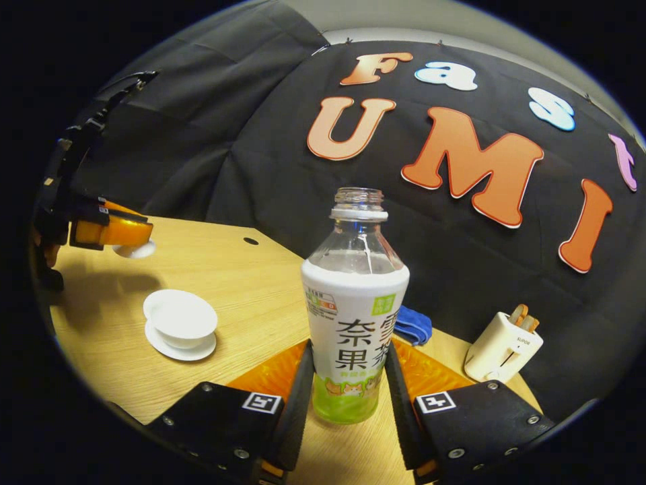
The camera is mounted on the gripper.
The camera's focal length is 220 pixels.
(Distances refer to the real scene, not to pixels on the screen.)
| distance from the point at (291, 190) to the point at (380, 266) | 69.5 cm. |
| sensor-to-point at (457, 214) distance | 45.2 cm. |
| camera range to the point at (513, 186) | 36.1 cm. |
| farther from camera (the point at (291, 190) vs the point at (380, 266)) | The point at (291, 190). |
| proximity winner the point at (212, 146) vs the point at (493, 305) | The point at (493, 305). |
